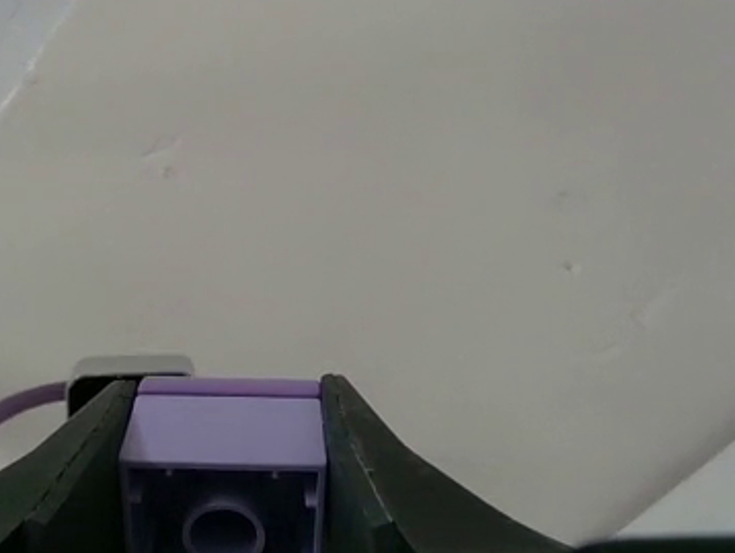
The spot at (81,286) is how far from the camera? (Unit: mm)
604 mm
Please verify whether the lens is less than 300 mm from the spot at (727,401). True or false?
false
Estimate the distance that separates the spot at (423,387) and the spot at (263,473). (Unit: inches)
19.8 in
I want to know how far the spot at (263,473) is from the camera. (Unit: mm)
122 mm
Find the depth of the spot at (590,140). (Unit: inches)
22.0 in
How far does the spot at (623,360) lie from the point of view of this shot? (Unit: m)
0.604 m
